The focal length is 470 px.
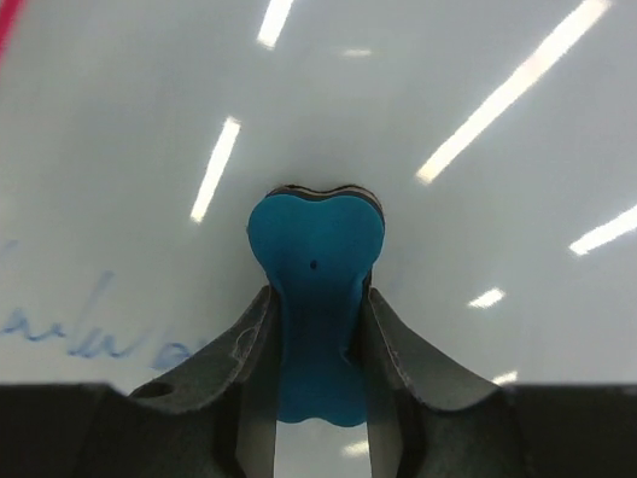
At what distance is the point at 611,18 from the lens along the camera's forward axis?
12.4 cm

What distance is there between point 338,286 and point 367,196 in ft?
0.090

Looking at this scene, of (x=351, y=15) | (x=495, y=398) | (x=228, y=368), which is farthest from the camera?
(x=351, y=15)

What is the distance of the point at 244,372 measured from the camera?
8.4cm

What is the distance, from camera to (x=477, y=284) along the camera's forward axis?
0.151 metres

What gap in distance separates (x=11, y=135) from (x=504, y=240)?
157 millimetres

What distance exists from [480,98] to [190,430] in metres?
0.121

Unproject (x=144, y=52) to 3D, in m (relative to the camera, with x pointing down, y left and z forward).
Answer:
(-0.054, 0.051, 0.136)

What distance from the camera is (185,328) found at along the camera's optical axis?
6.41 inches

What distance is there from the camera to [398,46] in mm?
131

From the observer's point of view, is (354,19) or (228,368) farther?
(354,19)

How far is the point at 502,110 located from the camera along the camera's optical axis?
134mm

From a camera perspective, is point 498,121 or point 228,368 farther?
point 498,121

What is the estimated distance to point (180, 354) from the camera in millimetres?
166

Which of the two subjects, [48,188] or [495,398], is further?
[48,188]

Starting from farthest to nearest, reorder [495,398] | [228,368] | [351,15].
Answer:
[351,15] > [228,368] > [495,398]

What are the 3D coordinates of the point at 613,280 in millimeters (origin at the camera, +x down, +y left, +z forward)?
(13, -94, 148)

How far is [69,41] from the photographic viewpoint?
13.7cm

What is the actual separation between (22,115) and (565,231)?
171 millimetres

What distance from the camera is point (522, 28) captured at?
0.415 feet

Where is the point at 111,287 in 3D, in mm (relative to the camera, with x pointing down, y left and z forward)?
(16, 70, 160)

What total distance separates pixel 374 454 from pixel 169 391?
2.03 inches

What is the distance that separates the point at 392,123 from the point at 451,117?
0.017m
